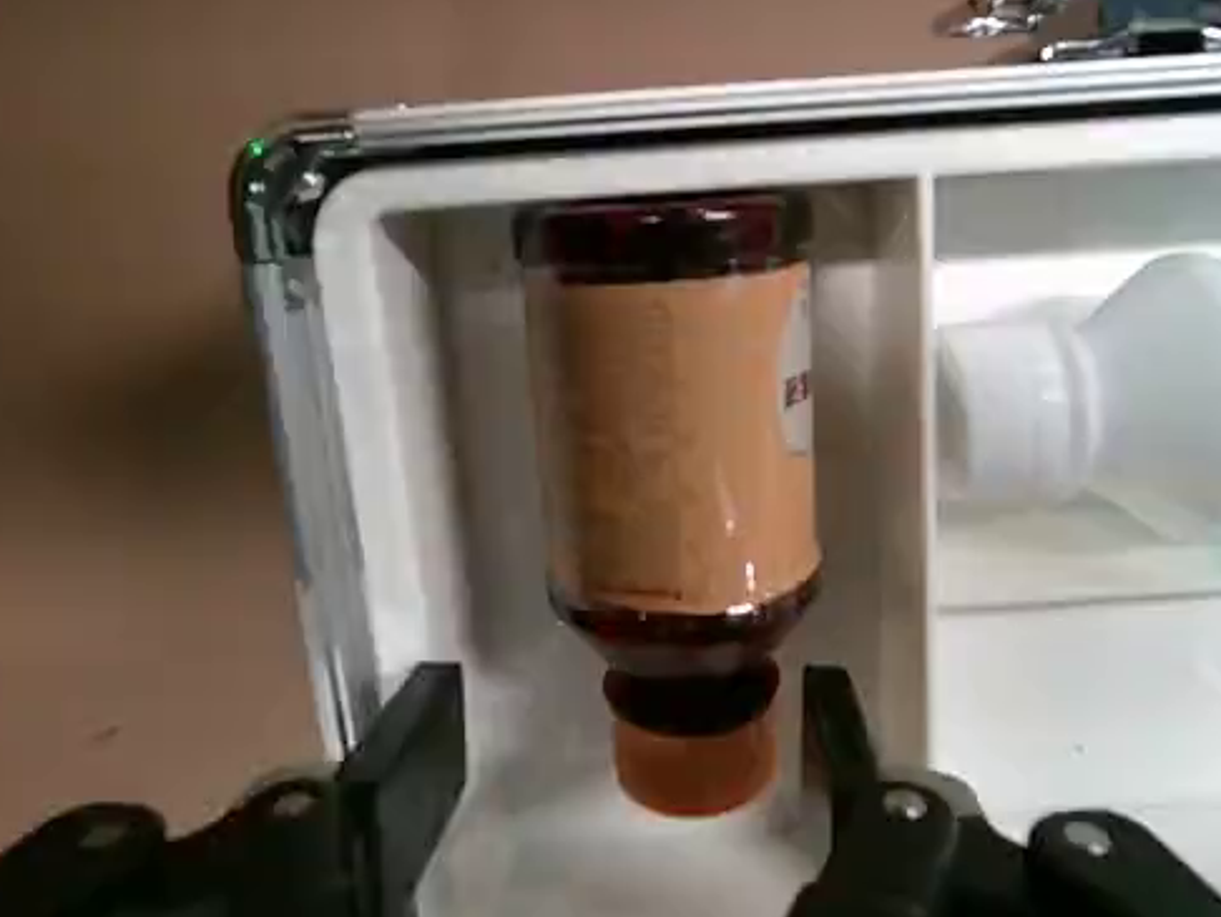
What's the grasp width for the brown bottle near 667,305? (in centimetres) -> 4.0 cm.
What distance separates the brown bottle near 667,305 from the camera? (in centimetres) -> 13.1 cm.
